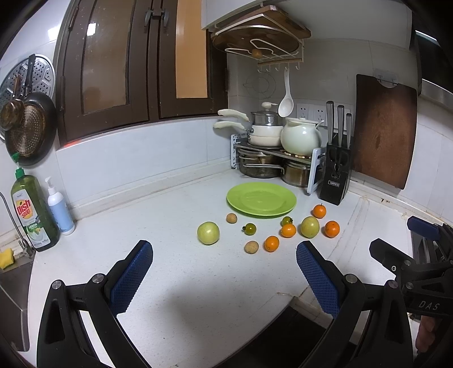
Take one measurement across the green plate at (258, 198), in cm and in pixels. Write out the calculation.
Real size ≈ 21.9 cm
Edges: (226, 194), (295, 203)
Size in pixels = √((295 - 226)² + (203 - 194)²) = 70 px
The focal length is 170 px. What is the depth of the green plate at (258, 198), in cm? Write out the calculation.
Depth = focal length × real size / size in pixels = 170 × 21.9 / 70 = 53.2 cm
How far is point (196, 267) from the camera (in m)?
0.319
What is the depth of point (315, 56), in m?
0.503
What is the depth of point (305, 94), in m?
0.625
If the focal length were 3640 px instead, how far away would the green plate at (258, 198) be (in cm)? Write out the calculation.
Depth = focal length × real size / size in pixels = 3640 × 21.9 / 70 = 1138.8 cm
